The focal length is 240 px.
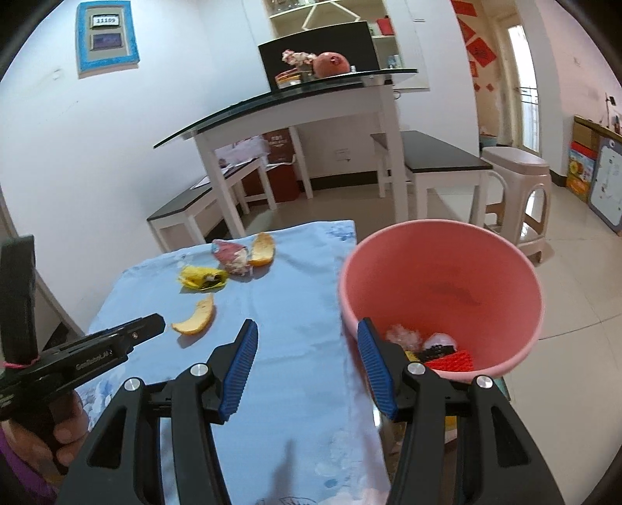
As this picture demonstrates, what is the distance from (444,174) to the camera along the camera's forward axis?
63.3cm

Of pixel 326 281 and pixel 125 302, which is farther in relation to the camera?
pixel 125 302

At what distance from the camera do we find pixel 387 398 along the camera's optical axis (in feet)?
0.235

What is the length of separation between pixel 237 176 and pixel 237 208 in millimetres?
534

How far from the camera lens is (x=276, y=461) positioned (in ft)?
0.448

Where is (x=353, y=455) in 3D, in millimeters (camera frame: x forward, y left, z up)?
(127, -31, -135)

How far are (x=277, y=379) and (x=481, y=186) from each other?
0.850m

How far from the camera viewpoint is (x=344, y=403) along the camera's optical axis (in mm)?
162

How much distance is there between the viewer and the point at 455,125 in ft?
4.353

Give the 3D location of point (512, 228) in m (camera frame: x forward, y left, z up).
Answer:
(0.661, -0.777, 0.135)

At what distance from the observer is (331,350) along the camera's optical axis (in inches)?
8.16

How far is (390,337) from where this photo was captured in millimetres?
335

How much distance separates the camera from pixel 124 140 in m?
0.810

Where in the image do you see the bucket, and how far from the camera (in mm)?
[505,256], 217 mm

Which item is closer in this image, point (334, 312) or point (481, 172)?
point (334, 312)

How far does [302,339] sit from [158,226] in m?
1.137

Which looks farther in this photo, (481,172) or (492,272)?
(481,172)

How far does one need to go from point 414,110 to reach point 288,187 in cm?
115.6
